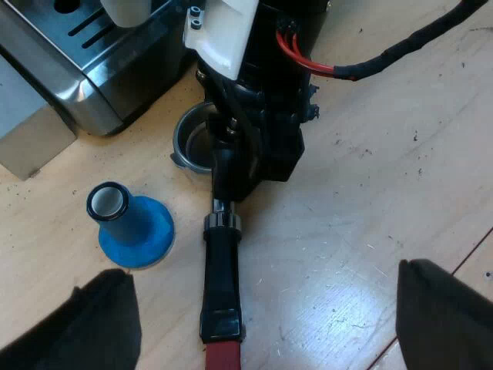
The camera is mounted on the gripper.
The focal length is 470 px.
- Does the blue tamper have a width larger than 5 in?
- No
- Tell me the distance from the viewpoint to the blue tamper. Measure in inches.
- 11.3 in, roughly.
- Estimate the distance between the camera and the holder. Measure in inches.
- The holder sits about 11.6 in away.
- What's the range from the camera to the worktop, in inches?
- Estimated at 12.8 in.
